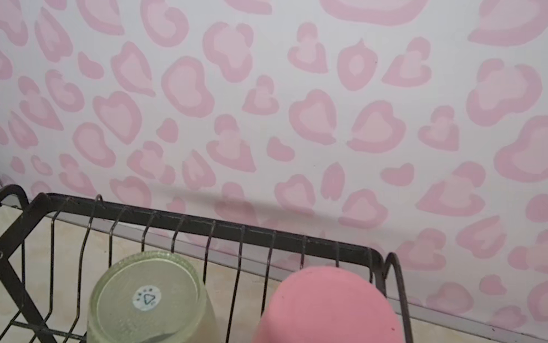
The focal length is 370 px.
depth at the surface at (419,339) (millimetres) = 487
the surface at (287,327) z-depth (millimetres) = 156
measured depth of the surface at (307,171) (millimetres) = 480
